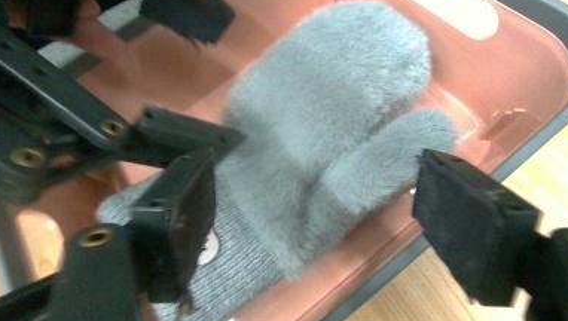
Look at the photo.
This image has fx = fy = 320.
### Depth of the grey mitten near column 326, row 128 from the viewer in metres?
0.163m.

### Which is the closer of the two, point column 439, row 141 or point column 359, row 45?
Point column 439, row 141.

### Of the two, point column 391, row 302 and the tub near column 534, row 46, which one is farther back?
Point column 391, row 302.

